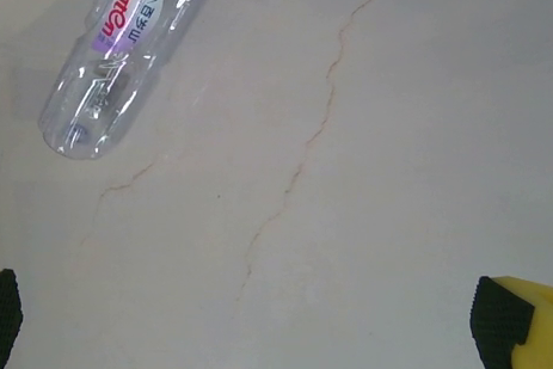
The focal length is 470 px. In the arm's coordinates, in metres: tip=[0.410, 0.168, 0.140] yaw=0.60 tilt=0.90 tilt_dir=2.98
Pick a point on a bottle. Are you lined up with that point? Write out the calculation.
Bottle: at (148, 1)
Going straight down, the gripper lands at: (460, 237)
Offset right in the picture: about -0.149 m
Offset up in the picture: about 0.122 m
Picture right, in the arm's axes = (cos(yaw), sin(yaw)) = (cos(0.60), sin(0.60)) = (0.825, 0.565)
Picture up, in the arm's axes = (-sin(yaw), cos(yaw)) = (-0.565, 0.825)
Move = offset right * picture right + offset up * picture up = -0.149 * (0.825, 0.565) + 0.122 * (-0.565, 0.825) = (-0.192, 0.016) m
Target = tip + move = (0.410, 0.168) + (-0.192, 0.016) = (0.218, 0.184) m
Length of the move = sqrt((-0.192)^2 + 0.016^2) = 0.193 m
Lined up (within 0.02 m)? 0.193 >= 0.02, so no
